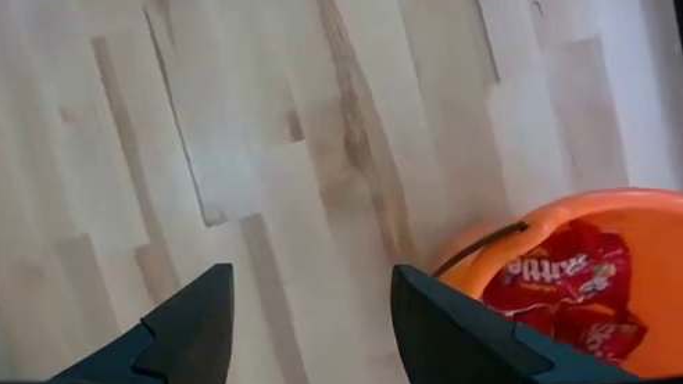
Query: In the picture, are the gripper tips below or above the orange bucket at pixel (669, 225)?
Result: The gripper tips appear below the orange bucket at pixel (669, 225) in the picture.
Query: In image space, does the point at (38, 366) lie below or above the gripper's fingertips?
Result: In the camera image, the point at (38, 366) is below the gripper's fingertips.
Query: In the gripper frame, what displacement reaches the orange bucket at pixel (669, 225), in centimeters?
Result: Move the gripper 17.4 cm to the right, 2.4 cm down and 10.2 cm forward.
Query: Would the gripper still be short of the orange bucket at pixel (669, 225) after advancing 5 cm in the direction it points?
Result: Yes.
